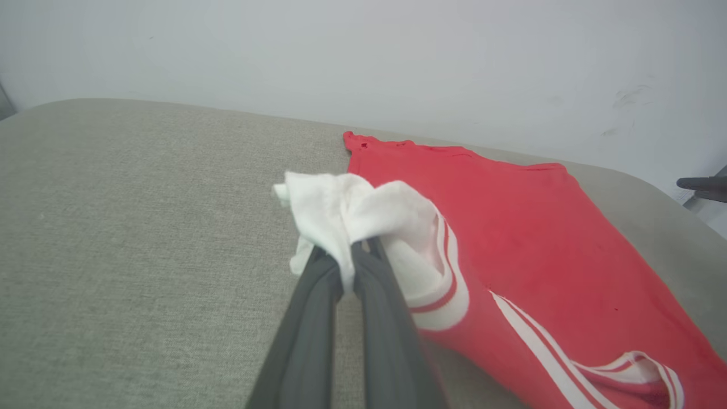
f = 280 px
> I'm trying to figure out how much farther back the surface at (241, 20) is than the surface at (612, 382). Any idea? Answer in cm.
It's 32.1 centimeters deeper.
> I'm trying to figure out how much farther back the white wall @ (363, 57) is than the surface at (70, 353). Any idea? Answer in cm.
It's 40.6 centimeters deeper.
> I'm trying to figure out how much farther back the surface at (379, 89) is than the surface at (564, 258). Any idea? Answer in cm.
It's 32.3 centimeters deeper.
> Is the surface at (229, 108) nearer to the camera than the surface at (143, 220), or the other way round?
The surface at (143, 220) is nearer the lens.
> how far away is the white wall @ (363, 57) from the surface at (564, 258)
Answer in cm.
Best guess: 48.4 centimeters.
